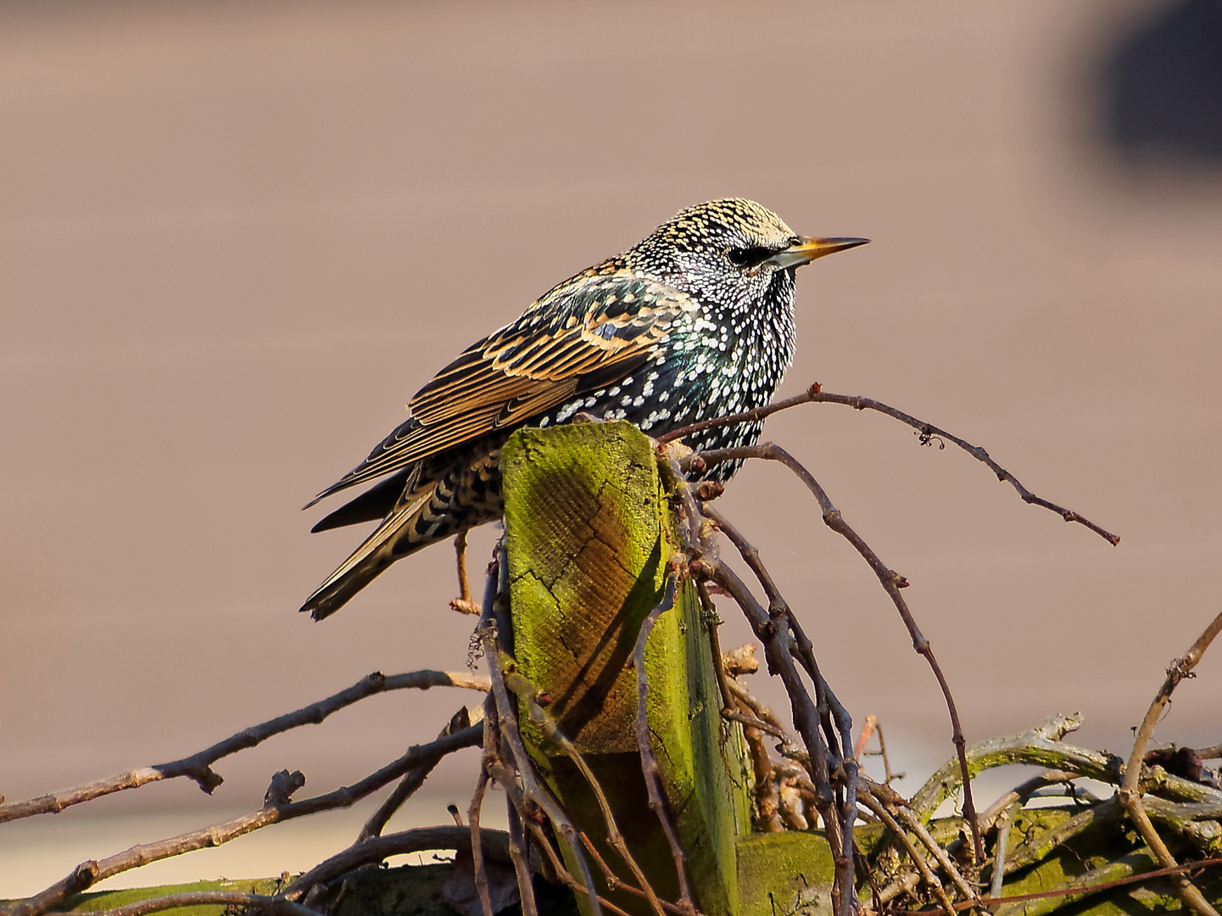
Report the depth value at the common starling. Answer in a sentence.
=> I'd estimate 0.61 m.
Point (789, 253) — depth? Tell me briefly.
=> 0.65 m or so.
Report the depth value at point (601, 448). Tell me briefly.
=> Estimated at 0.40 m.
What is the direct line distance between point (601, 448) and the common starling at (595, 365)? Tell me briefly.
=> About 0.22 m apart.
Measure the straight-line distance from point (810, 700) to point (608, 510). Tell me briefly.
=> About 0.05 m apart.
I need to know if point (810, 700) is closer than 0.86 m to the camera.
=> Yep
What is the distance between the camera and point (608, 510)? Tell me briefly.
=> Around 0.40 m.
